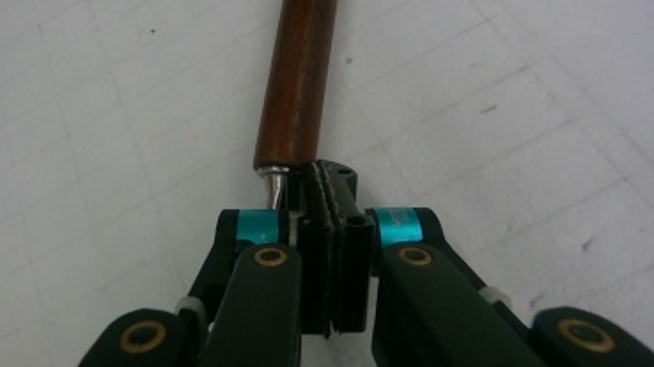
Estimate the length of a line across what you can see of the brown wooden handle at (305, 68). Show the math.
Actual span ≈ 1.4 cm
Edge pixels: (272, 64), (327, 72)
Span in pixels = √((327 − 272)² + (72 − 64)²) = 56 px
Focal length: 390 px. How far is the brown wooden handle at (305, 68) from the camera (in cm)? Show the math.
Depth = focal length × actual span / span in pixels = 390 × 1.4 / 56 = 9.8 cm
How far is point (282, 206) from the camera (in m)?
0.096
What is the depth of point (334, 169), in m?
0.091
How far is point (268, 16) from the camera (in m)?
0.137
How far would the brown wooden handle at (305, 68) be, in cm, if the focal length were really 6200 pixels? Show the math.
Depth = focal length × actual span / span in pixels = 6200 × 1.4 / 56 = 155.0 cm
